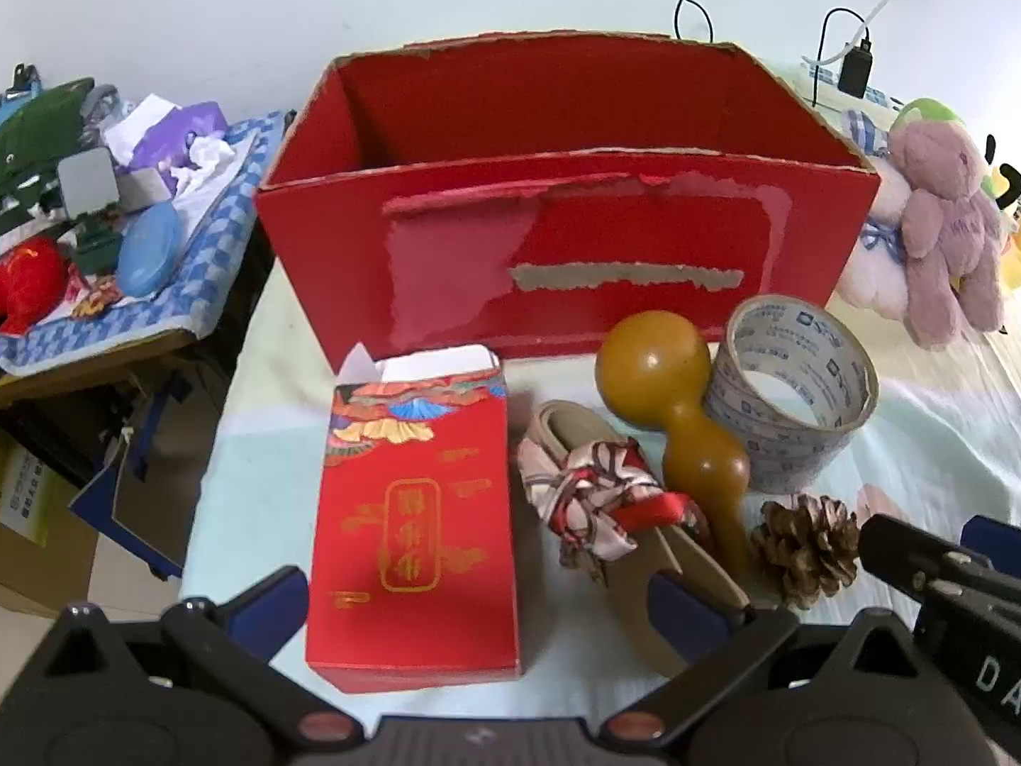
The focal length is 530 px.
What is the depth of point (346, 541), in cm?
19.7
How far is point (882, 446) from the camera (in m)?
0.240
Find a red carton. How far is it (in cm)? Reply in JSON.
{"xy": [415, 533], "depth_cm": 19.7}
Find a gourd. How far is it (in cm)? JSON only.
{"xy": [673, 406], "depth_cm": 22.6}
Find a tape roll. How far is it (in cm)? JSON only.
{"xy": [794, 391], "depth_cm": 24.3}
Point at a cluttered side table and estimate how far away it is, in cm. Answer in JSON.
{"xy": [78, 207], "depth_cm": 38.6}
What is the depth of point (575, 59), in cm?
28.7
